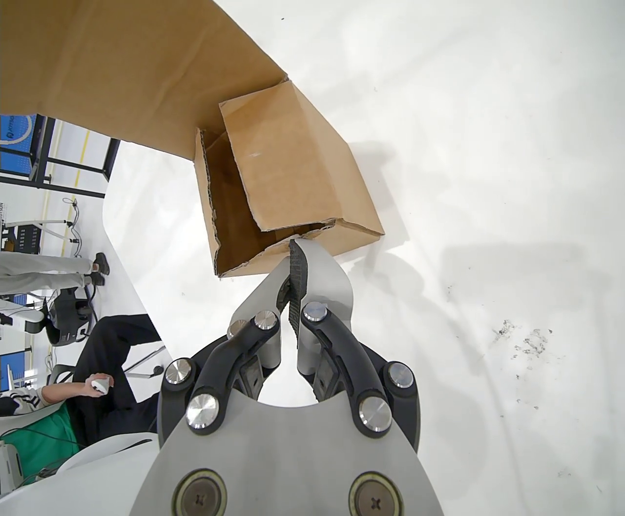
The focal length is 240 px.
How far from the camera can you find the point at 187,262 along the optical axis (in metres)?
0.295

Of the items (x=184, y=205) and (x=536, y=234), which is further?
(x=184, y=205)

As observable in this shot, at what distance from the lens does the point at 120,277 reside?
6.473 feet

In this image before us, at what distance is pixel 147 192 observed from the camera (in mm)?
357

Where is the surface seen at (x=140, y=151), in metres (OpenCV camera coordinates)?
(-0.261, -0.158, 0.374)

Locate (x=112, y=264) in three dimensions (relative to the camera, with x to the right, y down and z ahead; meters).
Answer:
(-1.745, 0.149, 2.127)

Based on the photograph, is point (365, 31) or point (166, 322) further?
point (166, 322)

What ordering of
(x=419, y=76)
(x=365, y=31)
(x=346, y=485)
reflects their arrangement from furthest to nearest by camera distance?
(x=365, y=31), (x=419, y=76), (x=346, y=485)

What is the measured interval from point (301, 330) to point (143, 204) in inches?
15.14

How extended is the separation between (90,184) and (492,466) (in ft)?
11.135

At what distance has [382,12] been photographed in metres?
0.163

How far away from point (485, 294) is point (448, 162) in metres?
0.082

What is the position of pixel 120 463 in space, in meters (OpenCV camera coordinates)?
(-0.228, 0.273, 0.271)

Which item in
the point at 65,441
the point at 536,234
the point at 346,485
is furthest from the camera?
the point at 65,441

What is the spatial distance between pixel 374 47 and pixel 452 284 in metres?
0.178

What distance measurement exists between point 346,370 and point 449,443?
0.137 metres

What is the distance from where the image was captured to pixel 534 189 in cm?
11.6

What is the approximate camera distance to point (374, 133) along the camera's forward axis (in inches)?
6.55

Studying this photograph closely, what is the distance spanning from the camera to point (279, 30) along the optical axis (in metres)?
0.217

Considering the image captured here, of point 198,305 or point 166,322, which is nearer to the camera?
point 198,305

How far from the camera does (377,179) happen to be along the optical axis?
165 mm

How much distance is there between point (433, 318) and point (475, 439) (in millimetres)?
75

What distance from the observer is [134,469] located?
0.270 metres
